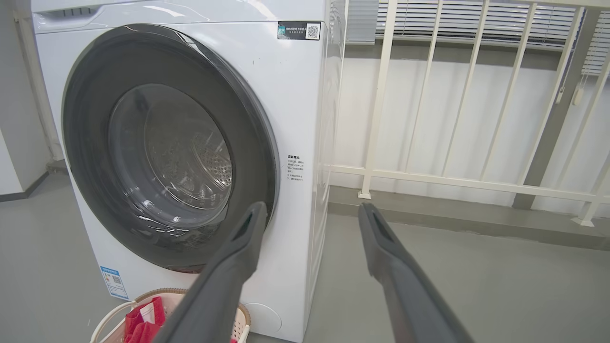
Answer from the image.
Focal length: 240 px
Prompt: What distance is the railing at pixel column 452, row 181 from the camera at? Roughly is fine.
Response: About 1.25 m from the camera.

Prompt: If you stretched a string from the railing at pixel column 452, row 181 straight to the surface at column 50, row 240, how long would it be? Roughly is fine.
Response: Close to 1.95 m.

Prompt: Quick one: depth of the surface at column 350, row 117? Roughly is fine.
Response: Maybe 1.32 m.

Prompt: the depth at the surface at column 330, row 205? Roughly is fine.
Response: The surface at column 330, row 205 sits about 1.30 m away.

